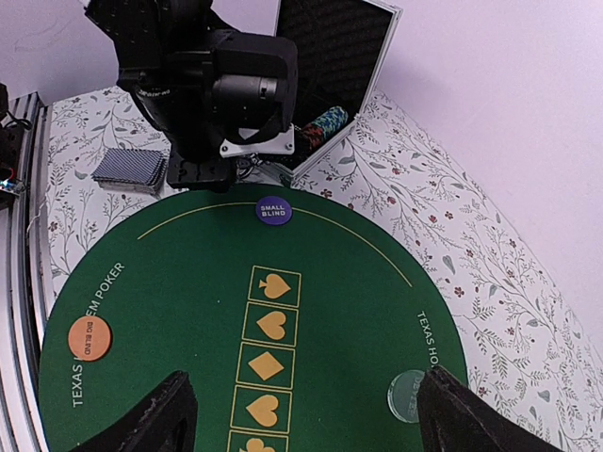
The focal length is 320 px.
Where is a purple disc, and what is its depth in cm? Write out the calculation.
Location: (273, 209)
Endpoints: (256, 210), (292, 210)
Size in pixels = 292 − 256 = 36 px
Real size ≈ 4.6 cm
Distance = focal length × real size ÷ size in pixels = 320 × 4.6 ÷ 36 = 40.9 cm
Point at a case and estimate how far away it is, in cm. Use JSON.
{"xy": [342, 37], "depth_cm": 44.5}
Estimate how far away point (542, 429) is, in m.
0.291
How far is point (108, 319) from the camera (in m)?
0.279
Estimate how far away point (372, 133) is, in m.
0.580
